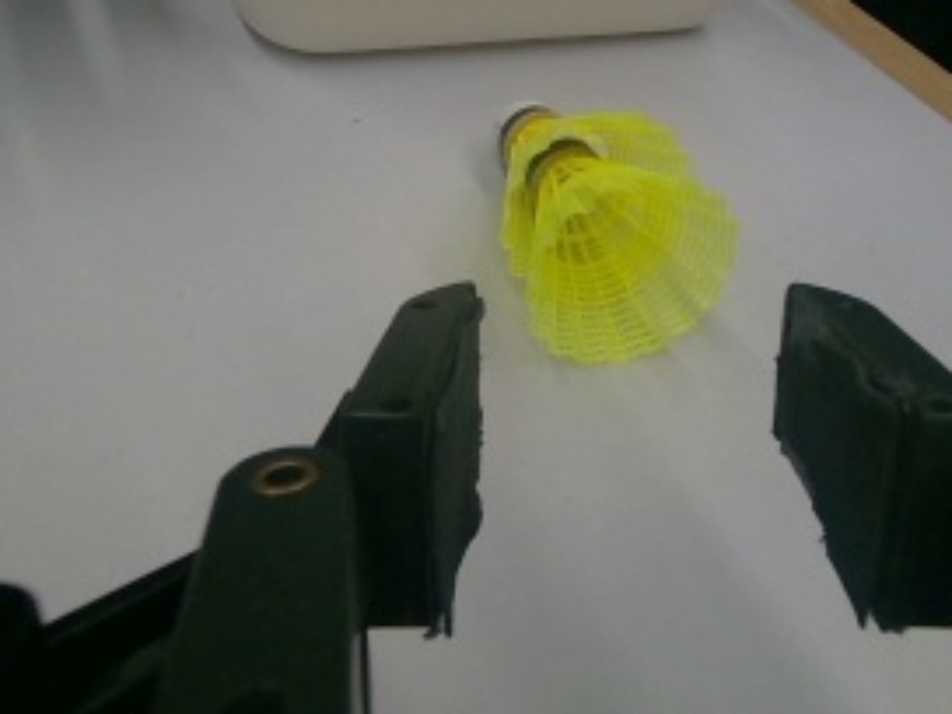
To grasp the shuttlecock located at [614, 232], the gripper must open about 7.0 cm.
